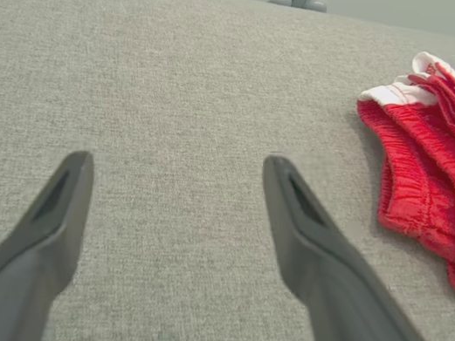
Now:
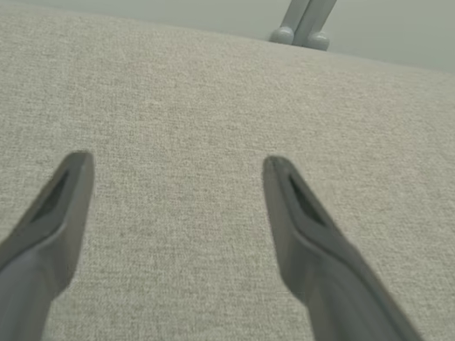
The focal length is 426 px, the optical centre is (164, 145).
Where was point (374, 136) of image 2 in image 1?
[364, 84]
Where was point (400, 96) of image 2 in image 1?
[391, 49]
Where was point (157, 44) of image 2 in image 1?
[157, 1]
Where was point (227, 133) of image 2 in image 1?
[224, 80]
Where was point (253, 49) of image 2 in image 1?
[250, 6]
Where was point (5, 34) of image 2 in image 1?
out of view
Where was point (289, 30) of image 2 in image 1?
out of view
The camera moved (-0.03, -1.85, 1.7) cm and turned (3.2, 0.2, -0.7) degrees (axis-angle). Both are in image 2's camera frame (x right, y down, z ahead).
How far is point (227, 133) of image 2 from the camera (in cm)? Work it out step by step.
Same point in image 1: (224, 80)
Lens distortion: small
Corrected for the turn = (224, 80) rotated by (-3.2, -0.2, 0.7) degrees = (223, 105)
Disparity in y = 105 - 133 = -28 px
Pixels from centre = 105 - 145 = -40 px
Depth = (focal length * move down - pixels from centre * move ahead) / disparity = (426 * (-1.85) - (-40) * 1.7) / (-28) = (-788.1 - (-68)) / (-28) = -720.1 / (-28) = 25.7 cm
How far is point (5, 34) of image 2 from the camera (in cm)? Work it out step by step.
Same point in image 1: out of view, so can't triangulate
Depth ~ 28.4 cm
